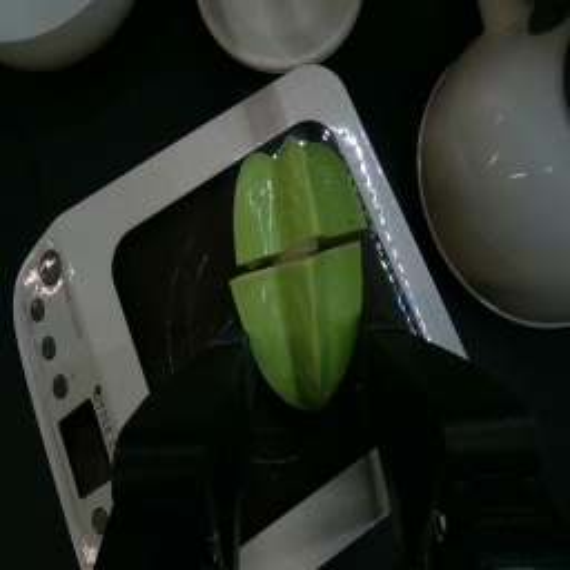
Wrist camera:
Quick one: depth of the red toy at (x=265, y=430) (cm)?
I'd need a view that shows the red toy, and this one doesn't.
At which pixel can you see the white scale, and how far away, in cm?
(x=134, y=290), 16.0 cm
